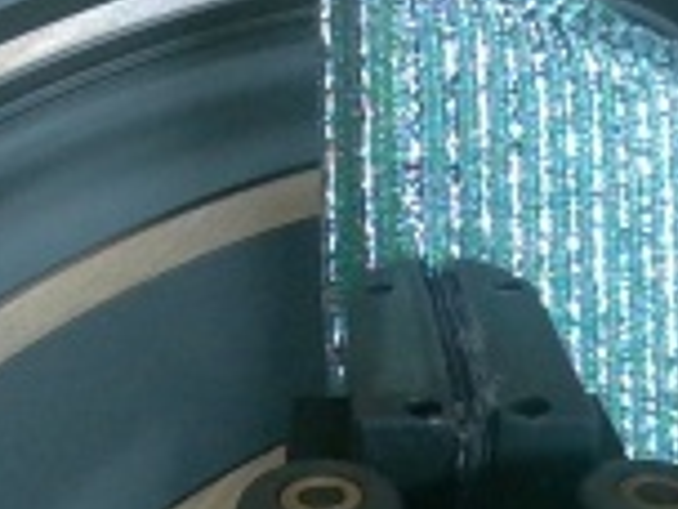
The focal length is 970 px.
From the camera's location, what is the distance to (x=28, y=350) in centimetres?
14.6

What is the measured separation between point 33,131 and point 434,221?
65 mm

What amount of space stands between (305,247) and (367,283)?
0.05 meters

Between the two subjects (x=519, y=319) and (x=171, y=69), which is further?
(x=171, y=69)

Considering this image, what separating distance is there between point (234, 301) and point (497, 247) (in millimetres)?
43

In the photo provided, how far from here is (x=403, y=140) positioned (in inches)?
4.90

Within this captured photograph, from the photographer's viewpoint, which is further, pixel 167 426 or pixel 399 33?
pixel 167 426

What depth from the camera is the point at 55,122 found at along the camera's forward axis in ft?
0.50

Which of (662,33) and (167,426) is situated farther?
(662,33)

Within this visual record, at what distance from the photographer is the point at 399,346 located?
0.308 feet

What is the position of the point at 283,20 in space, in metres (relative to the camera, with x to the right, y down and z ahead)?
(-0.009, -0.039, 0.164)

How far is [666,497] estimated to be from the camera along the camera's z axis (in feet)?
0.24

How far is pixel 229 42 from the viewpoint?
161mm

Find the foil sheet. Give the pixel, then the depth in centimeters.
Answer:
(559, 158), 14.8 centimeters

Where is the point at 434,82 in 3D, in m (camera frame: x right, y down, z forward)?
(0.013, -0.022, 0.129)

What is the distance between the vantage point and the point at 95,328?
0.15 meters

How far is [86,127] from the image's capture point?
0.15 meters
